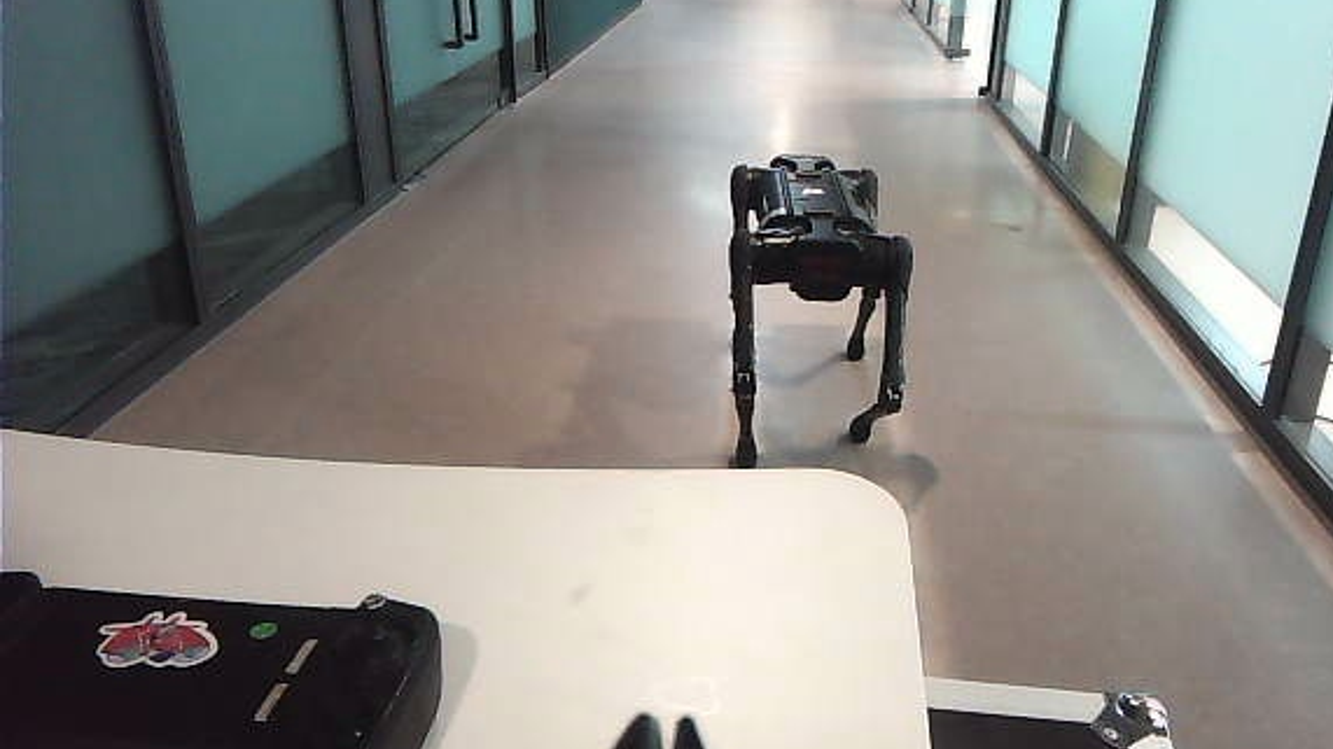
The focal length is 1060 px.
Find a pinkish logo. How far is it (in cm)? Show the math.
Location: (164, 642)
Endpoints: (103, 639), (215, 639)
Size in pixels = 215 - 103 = 112 px
True size ~ 4.3 cm
Distance = focal length * true size / size in pixels = 1060 * 4.3 / 112 = 40.7 cm
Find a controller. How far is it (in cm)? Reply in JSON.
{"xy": [304, 705], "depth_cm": 37.8}
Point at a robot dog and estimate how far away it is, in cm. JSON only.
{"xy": [818, 241], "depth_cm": 176.1}
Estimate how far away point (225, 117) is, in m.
2.405
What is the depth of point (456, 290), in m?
2.685
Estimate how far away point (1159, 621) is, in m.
1.571
